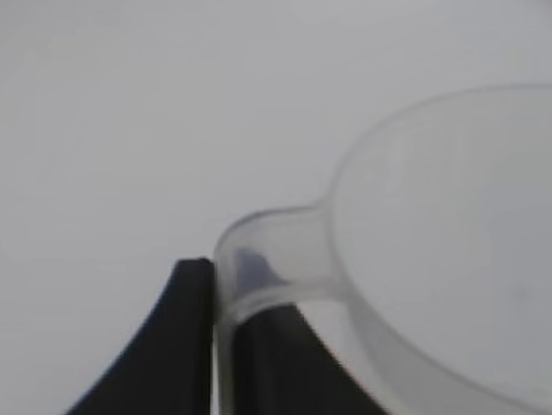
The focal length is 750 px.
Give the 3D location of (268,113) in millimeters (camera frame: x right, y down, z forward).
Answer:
(-4, -49, 392)

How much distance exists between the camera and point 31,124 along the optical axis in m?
0.43

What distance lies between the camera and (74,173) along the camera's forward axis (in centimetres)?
41.3

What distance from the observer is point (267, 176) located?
0.38 metres

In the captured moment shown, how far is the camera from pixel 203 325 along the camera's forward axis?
10.0cm

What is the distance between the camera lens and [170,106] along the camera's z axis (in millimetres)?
410

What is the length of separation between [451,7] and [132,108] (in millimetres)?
179

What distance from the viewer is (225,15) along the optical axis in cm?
41.7

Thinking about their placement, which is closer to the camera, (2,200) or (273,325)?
(273,325)

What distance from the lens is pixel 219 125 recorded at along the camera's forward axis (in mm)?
399

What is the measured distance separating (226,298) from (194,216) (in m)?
0.28

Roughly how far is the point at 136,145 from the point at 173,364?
1.083 feet

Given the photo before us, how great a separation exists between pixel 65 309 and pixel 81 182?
0.07 meters

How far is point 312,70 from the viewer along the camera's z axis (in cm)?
39.3

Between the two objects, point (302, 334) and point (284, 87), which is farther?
point (284, 87)

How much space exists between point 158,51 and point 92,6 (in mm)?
58

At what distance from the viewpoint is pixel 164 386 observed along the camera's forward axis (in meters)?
0.08

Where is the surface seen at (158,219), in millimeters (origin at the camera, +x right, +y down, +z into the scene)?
(-62, 7, 393)

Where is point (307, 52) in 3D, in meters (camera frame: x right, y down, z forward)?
(0.017, -0.082, 0.397)
